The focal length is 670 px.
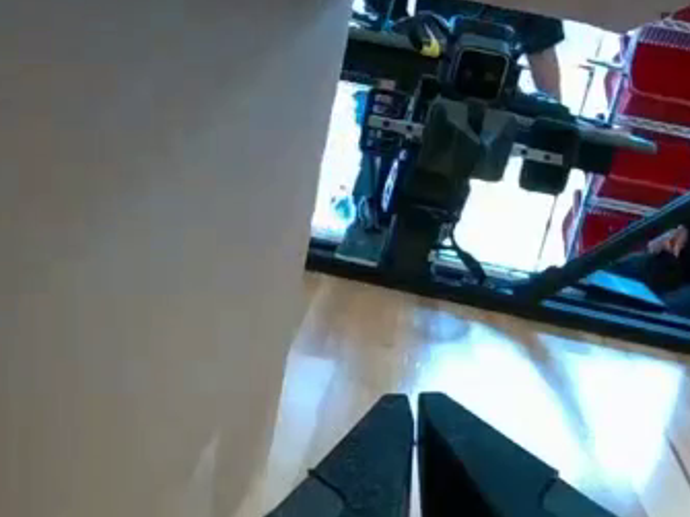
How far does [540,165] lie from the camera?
0.577 metres

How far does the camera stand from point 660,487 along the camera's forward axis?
0.424 meters

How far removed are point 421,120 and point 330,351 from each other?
0.716 ft

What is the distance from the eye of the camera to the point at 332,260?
0.708m

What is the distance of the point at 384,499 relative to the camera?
6.7 centimetres

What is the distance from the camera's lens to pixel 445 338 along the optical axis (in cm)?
59.5

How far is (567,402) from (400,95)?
29.1 centimetres

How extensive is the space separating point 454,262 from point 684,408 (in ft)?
0.966

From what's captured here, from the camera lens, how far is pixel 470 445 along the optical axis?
8.2cm

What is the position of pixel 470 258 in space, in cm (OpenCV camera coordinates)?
(14.1, 0.1, 74.7)

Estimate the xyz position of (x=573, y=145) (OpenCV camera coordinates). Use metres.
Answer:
(0.194, -0.095, 0.568)

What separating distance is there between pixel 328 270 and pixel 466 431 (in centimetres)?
62.5

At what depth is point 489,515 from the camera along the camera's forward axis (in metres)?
0.067

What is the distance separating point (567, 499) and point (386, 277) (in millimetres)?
655

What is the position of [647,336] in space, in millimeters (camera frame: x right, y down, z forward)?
(327, 85, 707)

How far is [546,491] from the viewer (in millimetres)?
68

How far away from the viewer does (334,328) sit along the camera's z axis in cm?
56.7

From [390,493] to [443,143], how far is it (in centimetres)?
52.7
